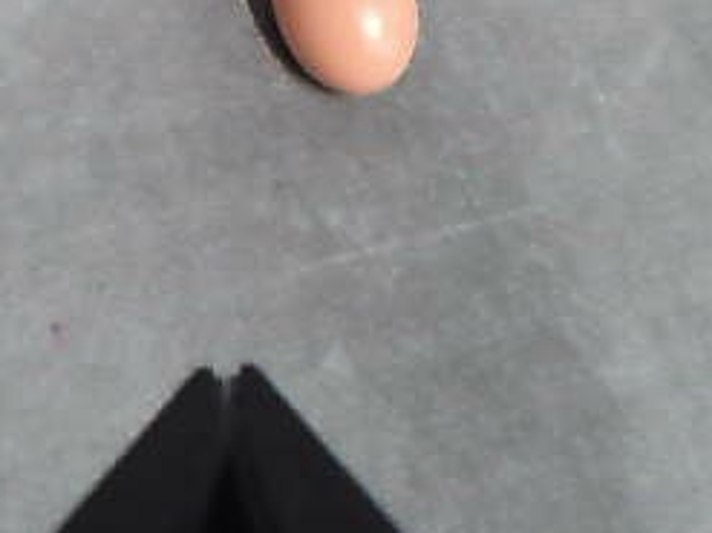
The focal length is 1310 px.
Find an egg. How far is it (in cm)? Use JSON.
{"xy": [344, 7], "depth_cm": 40.2}
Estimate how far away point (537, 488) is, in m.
0.394
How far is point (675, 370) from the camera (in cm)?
45.6
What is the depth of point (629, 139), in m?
0.502
